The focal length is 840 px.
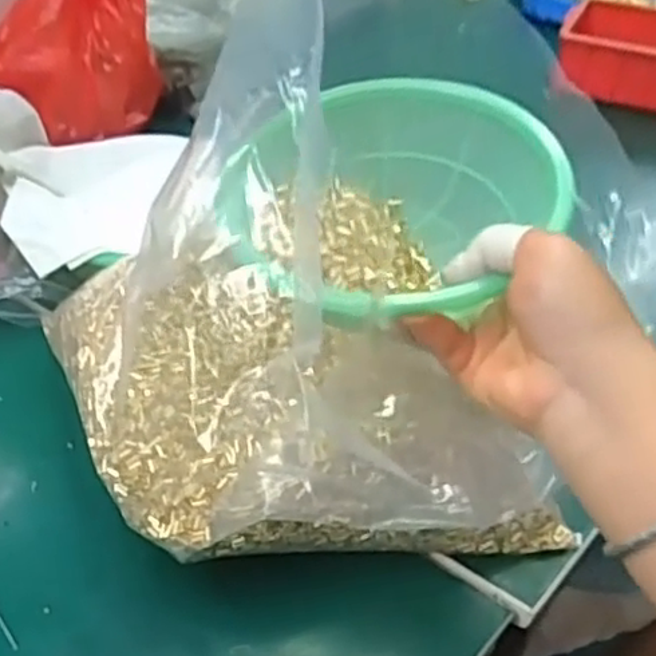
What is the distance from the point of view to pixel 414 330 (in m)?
0.385

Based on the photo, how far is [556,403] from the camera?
0.357 meters

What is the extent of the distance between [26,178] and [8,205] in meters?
0.031

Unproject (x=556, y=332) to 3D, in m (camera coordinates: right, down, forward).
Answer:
(0.088, 0.004, 0.357)

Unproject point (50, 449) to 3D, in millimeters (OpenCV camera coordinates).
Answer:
(-175, 76, 506)

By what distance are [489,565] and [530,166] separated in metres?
0.207

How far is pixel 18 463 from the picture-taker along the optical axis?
1.630 ft

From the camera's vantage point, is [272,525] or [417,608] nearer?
[272,525]

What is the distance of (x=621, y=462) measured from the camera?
1.110 ft

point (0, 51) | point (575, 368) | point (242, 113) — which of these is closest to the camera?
point (575, 368)

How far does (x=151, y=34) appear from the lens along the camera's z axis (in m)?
0.825

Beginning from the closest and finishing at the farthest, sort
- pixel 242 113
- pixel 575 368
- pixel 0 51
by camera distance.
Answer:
1. pixel 575 368
2. pixel 242 113
3. pixel 0 51

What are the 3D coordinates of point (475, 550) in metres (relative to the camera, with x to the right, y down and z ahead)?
(0.080, 0.123, 0.466)

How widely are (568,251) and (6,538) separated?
1.071ft

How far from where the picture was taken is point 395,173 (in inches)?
19.95

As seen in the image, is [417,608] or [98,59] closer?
[417,608]

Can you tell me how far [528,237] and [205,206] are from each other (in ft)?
0.456

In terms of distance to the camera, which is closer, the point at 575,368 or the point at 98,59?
the point at 575,368

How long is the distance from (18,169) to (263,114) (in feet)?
1.018

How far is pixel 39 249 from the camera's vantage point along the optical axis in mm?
577

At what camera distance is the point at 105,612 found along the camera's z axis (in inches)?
16.49

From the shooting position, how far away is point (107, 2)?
0.713 m

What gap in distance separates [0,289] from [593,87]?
0.606 m
